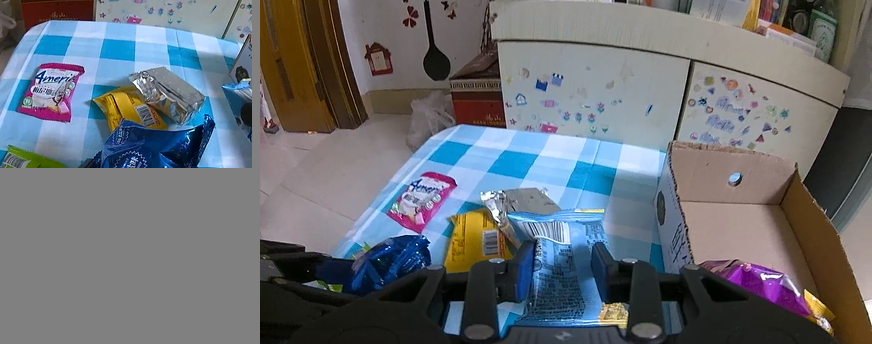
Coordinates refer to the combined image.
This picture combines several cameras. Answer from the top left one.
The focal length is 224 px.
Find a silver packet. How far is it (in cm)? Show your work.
Pixel: (167, 93)
Edge pixels: (136, 71), (196, 113)
Size in the image = √((196 − 136)² + (113 − 71)²) = 73 px
Physical size ≈ 8.6 cm
Distance from the camera = focal length × physical size / size in the image = 224 × 8.6 / 73 = 26.4 cm
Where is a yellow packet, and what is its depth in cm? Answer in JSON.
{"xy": [122, 105], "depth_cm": 25.9}
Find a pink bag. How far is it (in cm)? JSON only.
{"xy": [50, 93], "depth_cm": 26.2}
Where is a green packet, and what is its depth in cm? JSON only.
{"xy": [24, 165], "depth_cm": 20.4}
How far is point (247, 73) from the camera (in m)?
0.310
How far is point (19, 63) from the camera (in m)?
0.301
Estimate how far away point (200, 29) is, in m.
0.416
